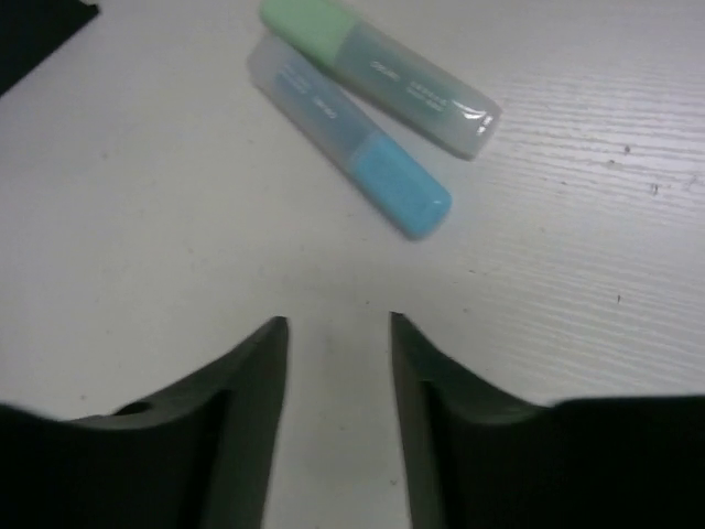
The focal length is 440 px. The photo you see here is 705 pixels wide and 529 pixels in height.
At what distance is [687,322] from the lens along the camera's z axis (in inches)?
6.56

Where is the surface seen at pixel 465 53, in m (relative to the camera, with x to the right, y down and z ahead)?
(0.047, -0.091, 0.185)

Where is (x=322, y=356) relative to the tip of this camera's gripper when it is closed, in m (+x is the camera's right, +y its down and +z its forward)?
(-0.011, 0.024, 0.065)

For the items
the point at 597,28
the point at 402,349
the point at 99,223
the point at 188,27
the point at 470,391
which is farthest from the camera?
the point at 99,223

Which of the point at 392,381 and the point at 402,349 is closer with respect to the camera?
the point at 402,349

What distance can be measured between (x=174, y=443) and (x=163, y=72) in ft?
0.762

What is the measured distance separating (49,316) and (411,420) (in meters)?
0.270

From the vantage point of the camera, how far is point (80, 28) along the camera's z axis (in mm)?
245

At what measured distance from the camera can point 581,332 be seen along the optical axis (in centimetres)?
17.8

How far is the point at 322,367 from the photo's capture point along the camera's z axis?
0.215m

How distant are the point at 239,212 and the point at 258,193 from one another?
1.4cm

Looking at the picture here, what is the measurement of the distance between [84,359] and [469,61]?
26.9 cm

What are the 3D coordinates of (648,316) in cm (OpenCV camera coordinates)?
(11.6, 1.9, 17.1)

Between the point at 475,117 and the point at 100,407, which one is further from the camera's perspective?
the point at 100,407

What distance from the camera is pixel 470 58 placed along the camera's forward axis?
0.604ft

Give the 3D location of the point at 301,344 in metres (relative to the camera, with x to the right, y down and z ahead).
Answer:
(-0.027, 0.038, 0.217)

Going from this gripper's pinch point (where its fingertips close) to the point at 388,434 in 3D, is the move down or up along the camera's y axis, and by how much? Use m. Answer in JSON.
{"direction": "down", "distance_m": 0.060}

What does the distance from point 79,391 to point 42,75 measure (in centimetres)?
19.2

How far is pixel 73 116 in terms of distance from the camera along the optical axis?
0.253m

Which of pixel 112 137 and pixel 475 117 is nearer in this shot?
pixel 475 117

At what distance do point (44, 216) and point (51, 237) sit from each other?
14 mm

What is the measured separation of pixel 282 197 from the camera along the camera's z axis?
0.705 feet

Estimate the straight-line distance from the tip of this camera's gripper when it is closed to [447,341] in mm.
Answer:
67

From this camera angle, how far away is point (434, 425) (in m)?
0.065

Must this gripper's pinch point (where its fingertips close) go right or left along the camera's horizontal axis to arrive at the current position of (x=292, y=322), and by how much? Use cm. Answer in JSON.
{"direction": "left", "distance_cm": 2.6}

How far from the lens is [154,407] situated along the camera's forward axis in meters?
0.074

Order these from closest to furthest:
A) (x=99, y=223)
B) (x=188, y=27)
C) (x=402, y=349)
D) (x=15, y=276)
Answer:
(x=402, y=349), (x=188, y=27), (x=99, y=223), (x=15, y=276)
